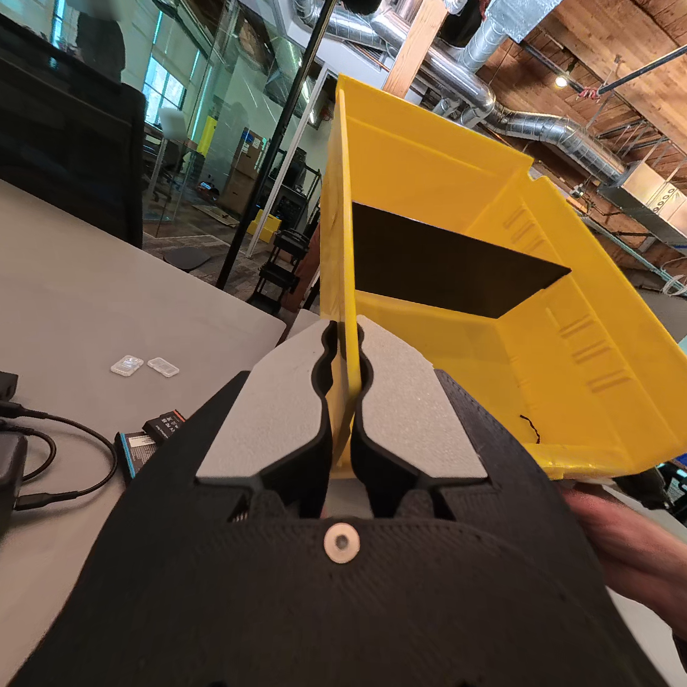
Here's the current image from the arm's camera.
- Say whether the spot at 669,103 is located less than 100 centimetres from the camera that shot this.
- no
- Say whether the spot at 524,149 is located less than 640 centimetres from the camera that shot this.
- yes
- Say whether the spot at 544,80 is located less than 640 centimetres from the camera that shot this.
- yes
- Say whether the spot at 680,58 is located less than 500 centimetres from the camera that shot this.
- yes
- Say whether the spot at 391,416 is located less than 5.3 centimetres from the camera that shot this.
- no
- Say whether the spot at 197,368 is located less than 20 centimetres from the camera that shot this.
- no
